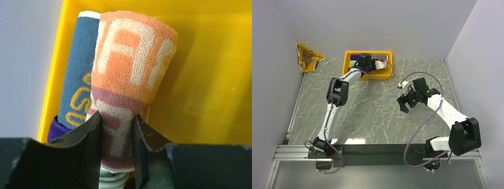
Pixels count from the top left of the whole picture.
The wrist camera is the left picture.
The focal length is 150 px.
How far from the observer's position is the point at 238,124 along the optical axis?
4.63 inches

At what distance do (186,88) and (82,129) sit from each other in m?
0.102

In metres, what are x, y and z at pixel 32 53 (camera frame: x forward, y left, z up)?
(0.191, 0.117, 0.053)

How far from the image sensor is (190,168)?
3.0cm

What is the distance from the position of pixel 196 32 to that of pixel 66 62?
0.156 meters

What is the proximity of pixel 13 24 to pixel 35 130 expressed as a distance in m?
0.141

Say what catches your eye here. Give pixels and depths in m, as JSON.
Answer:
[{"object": "rolled orange-and-white terry towel", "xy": [131, 59], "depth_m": 0.114}, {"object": "rolled blue towel", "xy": [78, 67], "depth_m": 0.172}, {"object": "yellow plastic tray", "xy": [205, 78], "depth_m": 0.135}]

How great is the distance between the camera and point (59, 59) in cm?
19.8

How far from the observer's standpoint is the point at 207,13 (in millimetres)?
133

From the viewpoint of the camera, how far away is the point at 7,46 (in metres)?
0.172

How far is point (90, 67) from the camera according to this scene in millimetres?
171

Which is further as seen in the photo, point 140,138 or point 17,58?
point 17,58

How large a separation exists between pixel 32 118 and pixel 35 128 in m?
0.017

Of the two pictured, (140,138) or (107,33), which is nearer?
(140,138)

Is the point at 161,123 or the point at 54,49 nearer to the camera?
the point at 161,123

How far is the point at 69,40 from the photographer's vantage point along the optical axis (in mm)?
197

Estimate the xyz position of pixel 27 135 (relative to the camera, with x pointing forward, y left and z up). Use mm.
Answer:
(218, 139, -57)

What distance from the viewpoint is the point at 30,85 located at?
0.202 metres
